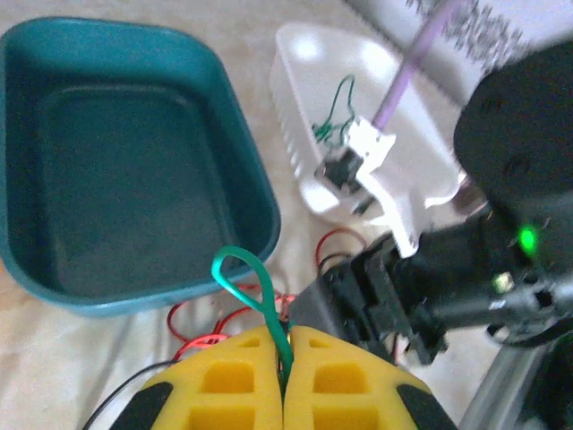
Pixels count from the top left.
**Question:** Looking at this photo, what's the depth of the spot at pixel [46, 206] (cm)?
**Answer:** 25.6 cm

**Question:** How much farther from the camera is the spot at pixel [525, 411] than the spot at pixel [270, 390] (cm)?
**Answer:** 24.1 cm

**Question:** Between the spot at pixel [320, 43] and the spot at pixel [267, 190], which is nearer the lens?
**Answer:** The spot at pixel [267, 190]

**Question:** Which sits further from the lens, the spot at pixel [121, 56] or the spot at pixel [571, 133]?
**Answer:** The spot at pixel [121, 56]

